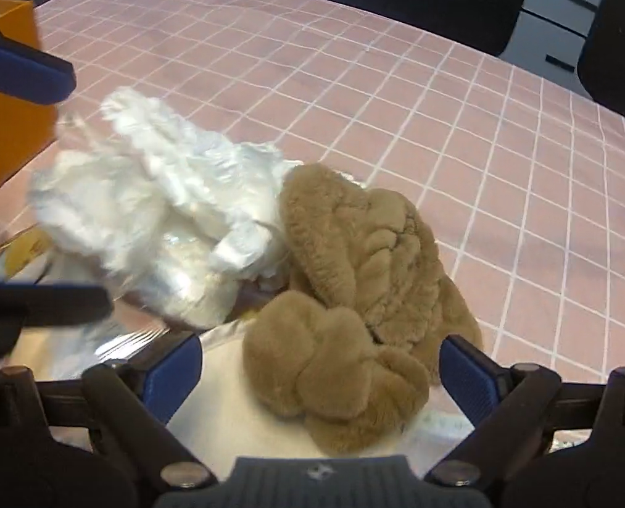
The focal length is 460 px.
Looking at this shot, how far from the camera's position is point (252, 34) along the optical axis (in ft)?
1.410

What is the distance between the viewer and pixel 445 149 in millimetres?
338

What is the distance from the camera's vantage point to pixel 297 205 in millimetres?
177

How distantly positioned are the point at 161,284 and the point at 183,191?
0.044 m

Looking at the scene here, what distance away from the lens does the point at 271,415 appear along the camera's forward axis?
0.638 ft

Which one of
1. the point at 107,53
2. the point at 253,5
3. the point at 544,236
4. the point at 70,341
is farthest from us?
the point at 253,5

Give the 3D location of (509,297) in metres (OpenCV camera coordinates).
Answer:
(0.116, 0.026, 0.257)

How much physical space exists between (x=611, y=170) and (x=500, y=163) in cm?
12.8

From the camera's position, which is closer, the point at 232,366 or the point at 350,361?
the point at 350,361

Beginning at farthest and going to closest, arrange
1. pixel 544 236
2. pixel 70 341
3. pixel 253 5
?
1. pixel 253 5
2. pixel 544 236
3. pixel 70 341

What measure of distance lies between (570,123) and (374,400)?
1.220ft

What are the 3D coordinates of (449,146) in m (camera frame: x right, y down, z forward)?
(0.106, -0.083, 0.341)

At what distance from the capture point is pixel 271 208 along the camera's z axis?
0.608ft

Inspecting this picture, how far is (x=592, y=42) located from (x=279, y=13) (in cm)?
40.7

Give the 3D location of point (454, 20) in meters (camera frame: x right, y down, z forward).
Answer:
(0.178, -0.292, 0.512)

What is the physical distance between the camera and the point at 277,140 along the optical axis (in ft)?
1.056

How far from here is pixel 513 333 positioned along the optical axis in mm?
241

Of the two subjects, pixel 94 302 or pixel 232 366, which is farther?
pixel 232 366

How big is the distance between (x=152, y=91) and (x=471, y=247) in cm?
27.4

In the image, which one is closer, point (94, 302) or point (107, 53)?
point (94, 302)

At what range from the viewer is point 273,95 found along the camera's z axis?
36.0 centimetres

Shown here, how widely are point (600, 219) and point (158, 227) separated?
0.316 meters

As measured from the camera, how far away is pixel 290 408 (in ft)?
0.581
